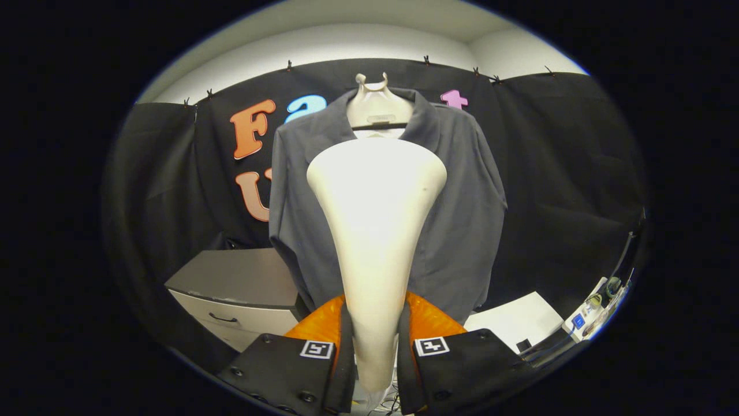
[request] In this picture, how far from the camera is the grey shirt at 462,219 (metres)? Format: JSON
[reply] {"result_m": 0.322}
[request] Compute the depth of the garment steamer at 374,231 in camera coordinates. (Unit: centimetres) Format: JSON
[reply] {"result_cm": 9.7}
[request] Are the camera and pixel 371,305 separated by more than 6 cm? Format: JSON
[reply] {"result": true}
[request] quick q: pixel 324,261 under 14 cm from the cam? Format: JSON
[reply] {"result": false}
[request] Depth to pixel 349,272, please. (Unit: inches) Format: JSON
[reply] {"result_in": 4.0}
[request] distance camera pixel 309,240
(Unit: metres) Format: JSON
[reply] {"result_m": 0.298}
